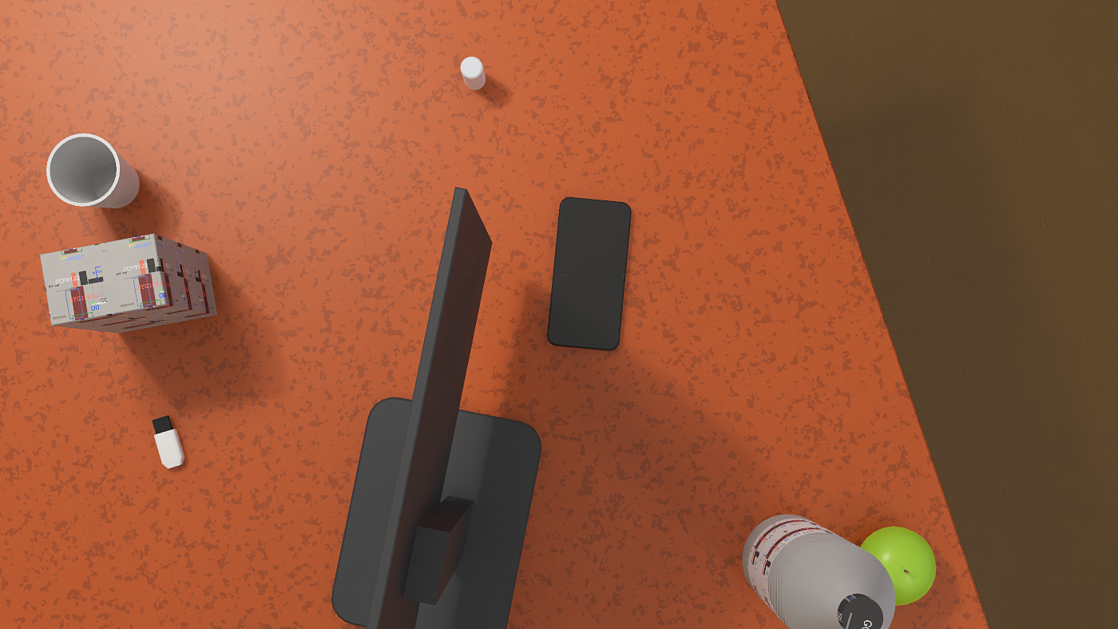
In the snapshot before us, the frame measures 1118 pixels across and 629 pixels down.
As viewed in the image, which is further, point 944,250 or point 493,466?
point 944,250

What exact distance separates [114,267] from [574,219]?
0.425 meters

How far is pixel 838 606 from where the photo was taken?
965mm

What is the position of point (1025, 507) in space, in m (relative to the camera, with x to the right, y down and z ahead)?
(0.763, 0.315, 2.142)

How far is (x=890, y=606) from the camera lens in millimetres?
1011

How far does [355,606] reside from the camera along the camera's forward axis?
1.246 meters

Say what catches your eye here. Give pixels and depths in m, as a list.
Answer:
- box [128,285]: 1.105 m
- plug [168,442]: 1.253 m

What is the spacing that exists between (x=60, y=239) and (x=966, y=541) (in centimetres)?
150.6

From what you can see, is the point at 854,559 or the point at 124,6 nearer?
the point at 854,559

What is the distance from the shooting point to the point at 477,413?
4.124 ft

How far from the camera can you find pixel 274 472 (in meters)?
1.263

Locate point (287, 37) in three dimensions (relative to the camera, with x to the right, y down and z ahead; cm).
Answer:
(-26.6, -27.2, 128.6)

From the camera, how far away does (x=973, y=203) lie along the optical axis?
85.38 inches

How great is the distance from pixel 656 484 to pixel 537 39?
0.449 m

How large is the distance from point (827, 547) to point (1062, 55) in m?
1.452

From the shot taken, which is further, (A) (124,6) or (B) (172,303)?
(A) (124,6)

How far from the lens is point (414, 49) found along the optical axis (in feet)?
4.216

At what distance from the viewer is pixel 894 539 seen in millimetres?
1204
